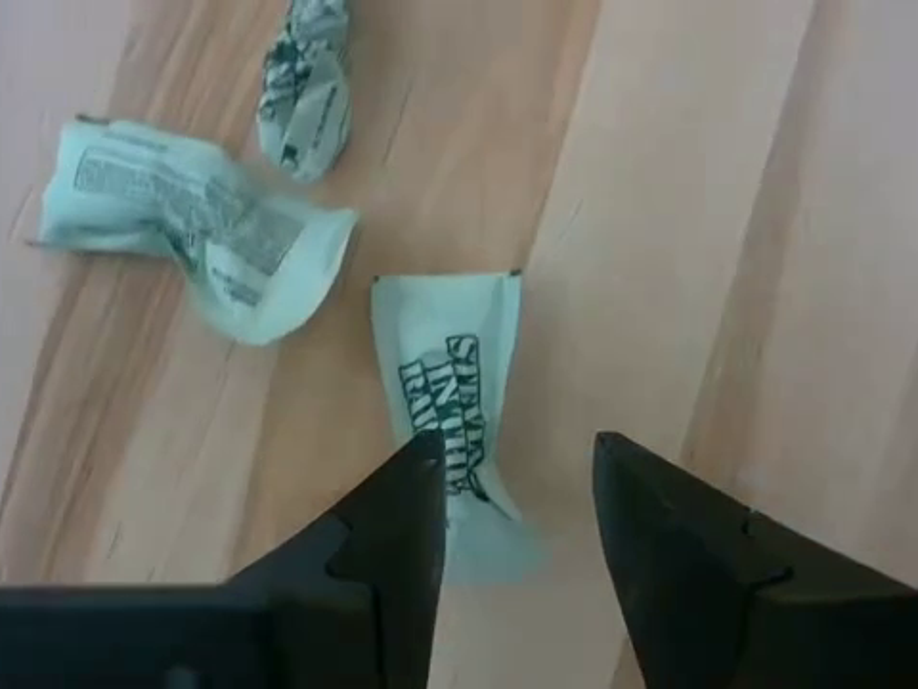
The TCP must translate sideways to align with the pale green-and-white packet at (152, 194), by 7 centimeters left.
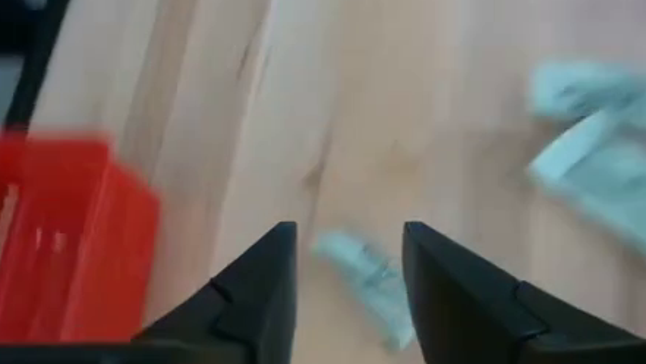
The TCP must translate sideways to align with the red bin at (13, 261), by 17 centimeters left.
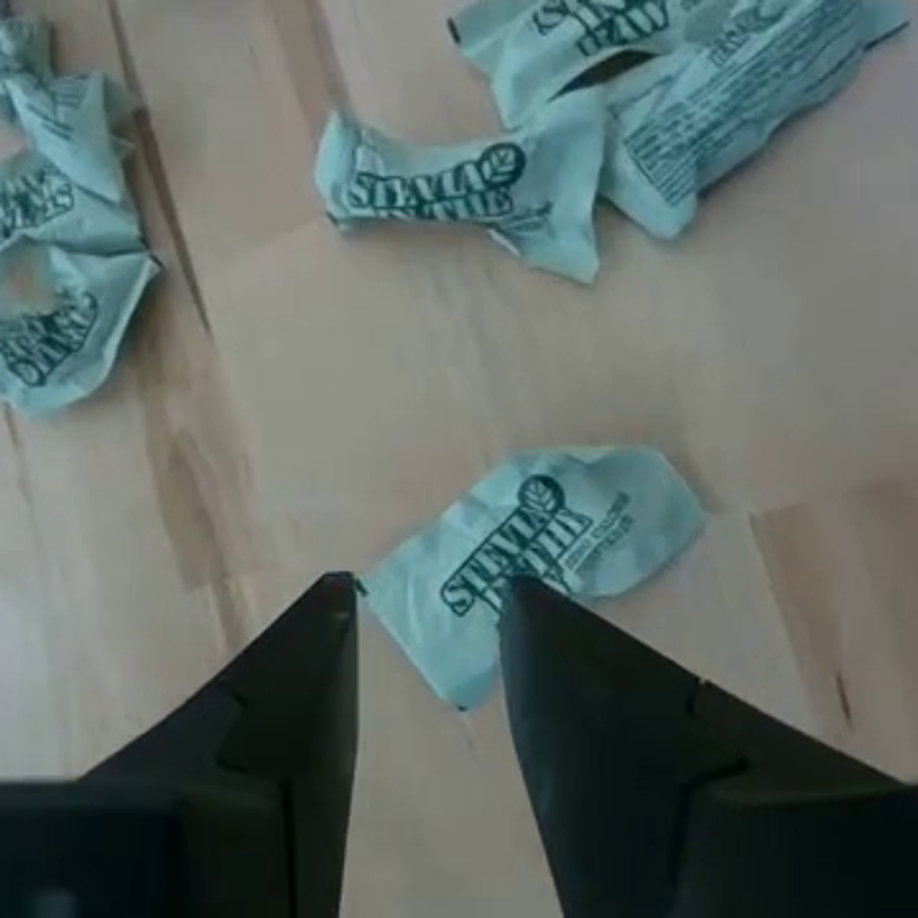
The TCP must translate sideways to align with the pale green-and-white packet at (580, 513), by 3 centimeters right.
